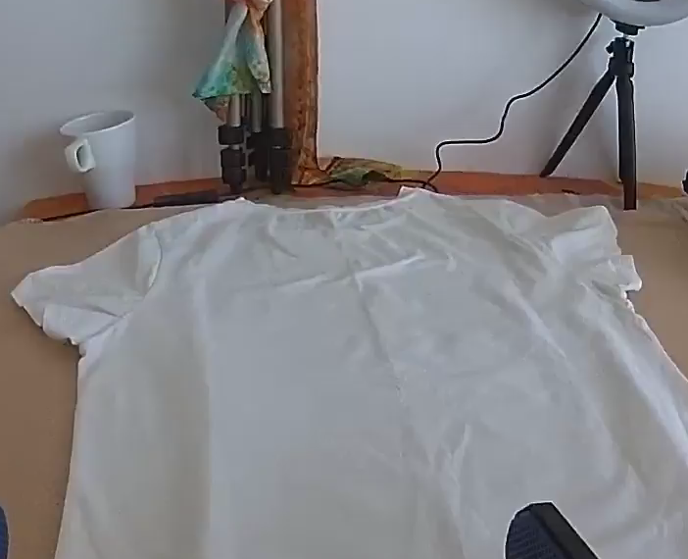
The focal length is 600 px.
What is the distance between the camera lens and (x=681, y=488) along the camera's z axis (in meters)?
0.292

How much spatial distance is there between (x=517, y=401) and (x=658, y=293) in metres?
0.225

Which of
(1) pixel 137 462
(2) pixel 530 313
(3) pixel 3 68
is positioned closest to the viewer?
(1) pixel 137 462

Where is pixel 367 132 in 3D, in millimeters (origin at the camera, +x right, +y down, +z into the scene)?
(30, -171, 691)

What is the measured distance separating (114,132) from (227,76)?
0.131 m

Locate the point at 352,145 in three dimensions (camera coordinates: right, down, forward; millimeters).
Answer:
(12, -157, 698)

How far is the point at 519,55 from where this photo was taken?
658mm

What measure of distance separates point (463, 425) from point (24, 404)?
28.0 centimetres

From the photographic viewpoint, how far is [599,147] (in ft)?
2.390

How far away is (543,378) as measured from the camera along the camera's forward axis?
383mm

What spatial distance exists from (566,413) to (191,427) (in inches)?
9.07

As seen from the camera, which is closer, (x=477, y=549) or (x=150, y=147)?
(x=477, y=549)

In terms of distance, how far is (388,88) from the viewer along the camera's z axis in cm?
66.7

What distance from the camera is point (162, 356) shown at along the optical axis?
0.386 m

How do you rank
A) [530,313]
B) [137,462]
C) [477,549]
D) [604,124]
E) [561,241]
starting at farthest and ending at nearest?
[604,124] → [561,241] → [530,313] → [137,462] → [477,549]

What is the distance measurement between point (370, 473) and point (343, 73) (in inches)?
18.72

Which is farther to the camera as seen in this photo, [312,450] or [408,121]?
[408,121]

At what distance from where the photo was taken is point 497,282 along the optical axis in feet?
1.576

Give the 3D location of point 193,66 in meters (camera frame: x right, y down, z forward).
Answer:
(-0.160, -0.239, 0.624)

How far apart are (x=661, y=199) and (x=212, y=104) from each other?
21.37 inches

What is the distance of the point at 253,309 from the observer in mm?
439

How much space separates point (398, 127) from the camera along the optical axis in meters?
0.692

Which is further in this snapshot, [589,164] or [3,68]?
[589,164]
